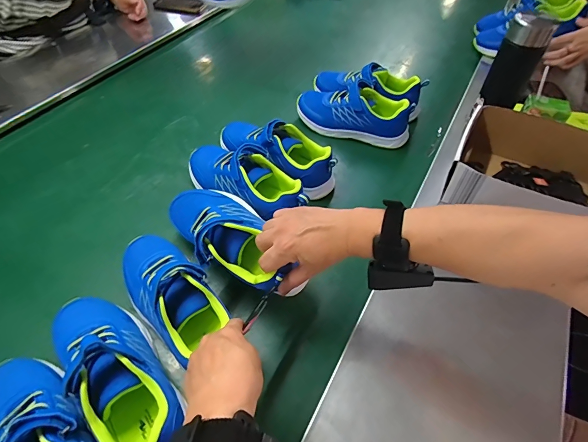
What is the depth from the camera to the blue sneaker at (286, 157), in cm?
63.0
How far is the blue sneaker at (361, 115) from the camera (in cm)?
72.0
